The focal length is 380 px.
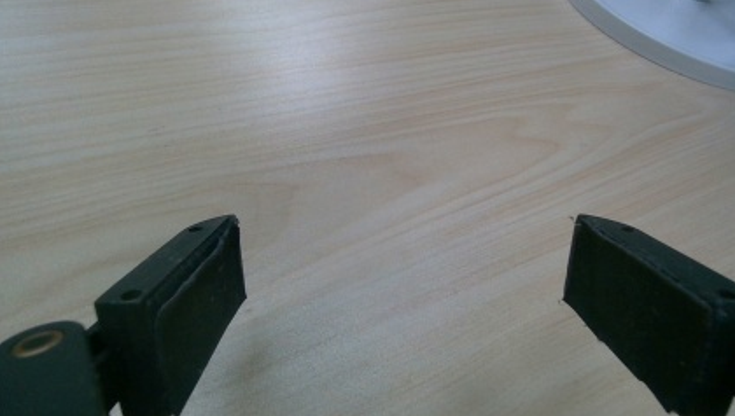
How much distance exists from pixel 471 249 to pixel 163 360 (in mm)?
119

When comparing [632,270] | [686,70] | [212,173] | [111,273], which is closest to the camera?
[632,270]

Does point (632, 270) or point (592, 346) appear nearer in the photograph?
point (632, 270)

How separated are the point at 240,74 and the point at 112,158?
0.236 feet

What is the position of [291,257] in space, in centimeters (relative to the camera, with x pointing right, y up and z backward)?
(-2.8, -1.9, -14.2)

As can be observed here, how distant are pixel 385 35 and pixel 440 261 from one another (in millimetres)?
147

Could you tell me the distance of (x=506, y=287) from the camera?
0.15 m

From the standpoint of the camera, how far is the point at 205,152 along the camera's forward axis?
0.532 feet

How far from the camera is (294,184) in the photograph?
16.0 cm

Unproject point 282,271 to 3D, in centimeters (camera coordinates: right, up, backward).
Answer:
(-3.1, -2.3, -13.9)

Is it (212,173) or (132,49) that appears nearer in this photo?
(212,173)

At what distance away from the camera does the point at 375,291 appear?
5.48 inches

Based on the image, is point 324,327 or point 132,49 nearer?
point 324,327

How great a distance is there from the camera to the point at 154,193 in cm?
14.9

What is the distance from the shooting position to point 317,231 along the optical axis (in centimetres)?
14.9

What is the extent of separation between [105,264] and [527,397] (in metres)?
0.15

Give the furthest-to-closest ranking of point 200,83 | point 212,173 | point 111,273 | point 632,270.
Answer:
point 200,83, point 212,173, point 111,273, point 632,270

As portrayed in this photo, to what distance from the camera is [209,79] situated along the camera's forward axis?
0.19 metres

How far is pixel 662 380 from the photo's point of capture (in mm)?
63

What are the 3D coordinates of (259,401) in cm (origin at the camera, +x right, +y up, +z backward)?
(-3.3, -6.0, -11.6)

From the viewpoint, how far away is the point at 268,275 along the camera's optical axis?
13.7cm

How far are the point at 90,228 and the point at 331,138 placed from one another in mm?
101

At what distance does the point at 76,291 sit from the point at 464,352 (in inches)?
5.24
